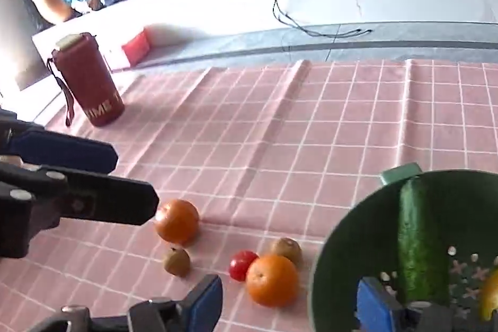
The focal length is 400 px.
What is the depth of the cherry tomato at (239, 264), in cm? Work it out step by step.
Real size ≈ 2.9 cm
Edges: (232, 279), (248, 250)
Size in the image = √((248 - 232)² + (279 - 250)²) = 33 px
Depth = focal length × real size / size in the image = 400 × 2.9 / 33 = 35.2 cm
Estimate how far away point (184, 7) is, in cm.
177.0
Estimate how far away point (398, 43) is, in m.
1.436
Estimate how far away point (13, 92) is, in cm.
223.1
